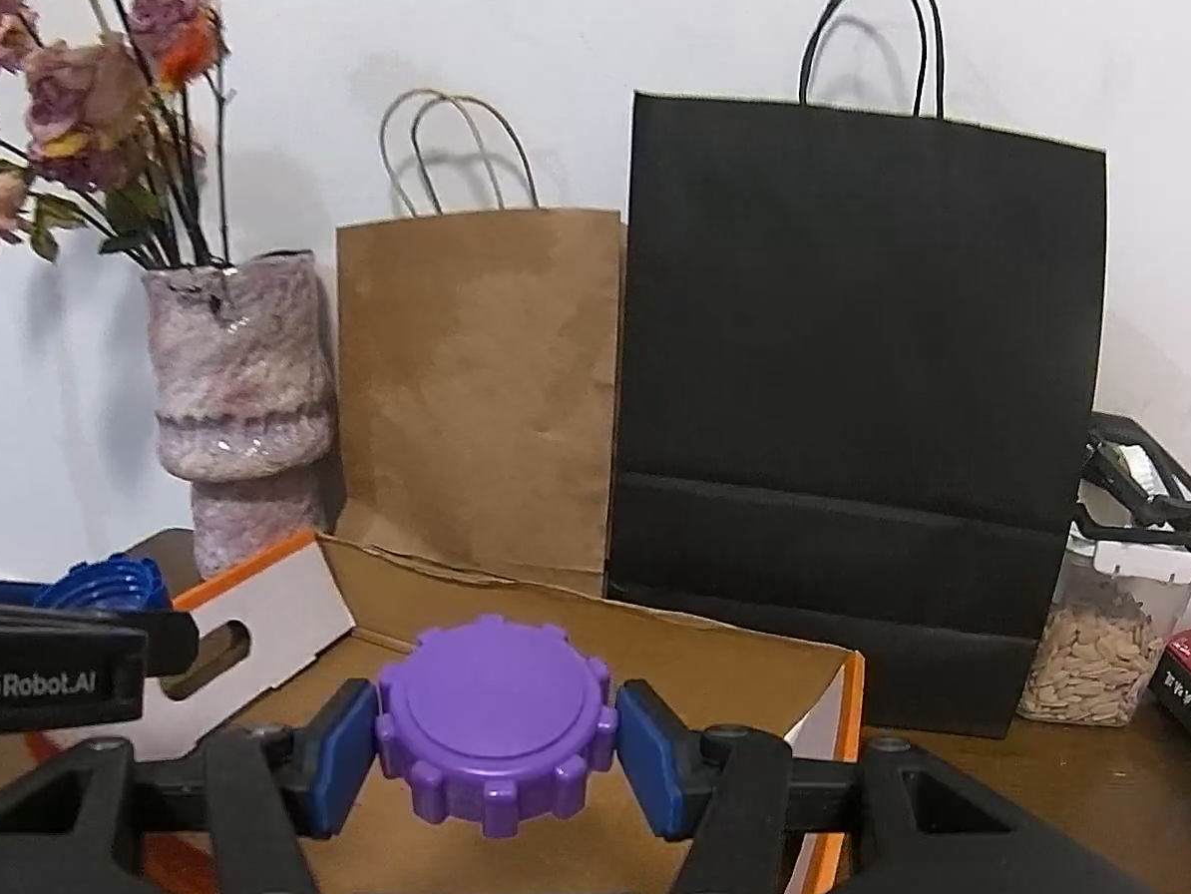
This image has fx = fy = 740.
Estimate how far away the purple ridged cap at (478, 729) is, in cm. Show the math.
True span ≈ 4.2 cm
Edges: (379, 748), (608, 705)
Apparent span = √((608 − 379)² + (748 − 705)²) = 233 px
Depth = focal length × true span ÷ apparent span = 740 × 4.2 ÷ 233 = 13.3 cm
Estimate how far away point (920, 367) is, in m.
0.306
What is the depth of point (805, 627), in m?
0.368
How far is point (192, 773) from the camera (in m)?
0.091
